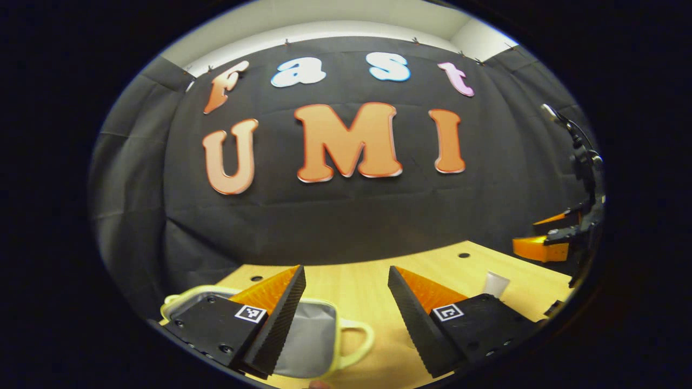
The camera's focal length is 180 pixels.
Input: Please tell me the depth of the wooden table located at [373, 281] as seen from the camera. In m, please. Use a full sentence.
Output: The wooden table located at [373, 281] lies at roughly 0.562 m from the camera.
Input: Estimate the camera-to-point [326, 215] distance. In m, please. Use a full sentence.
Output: The depth of point [326, 215] is 0.677 m.
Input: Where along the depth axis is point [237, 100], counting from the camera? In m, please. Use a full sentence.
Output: The estimated depth of point [237, 100] from the camera is 0.564 m.
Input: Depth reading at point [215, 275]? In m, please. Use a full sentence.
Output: The distance from the camera to point [215, 275] is 0.656 m.
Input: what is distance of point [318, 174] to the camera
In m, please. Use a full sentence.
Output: Looking through the camera, point [318, 174] is about 0.630 m away.
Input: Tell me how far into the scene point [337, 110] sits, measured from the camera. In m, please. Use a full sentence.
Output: Measured from the camera, point [337, 110] is 0.588 m away.
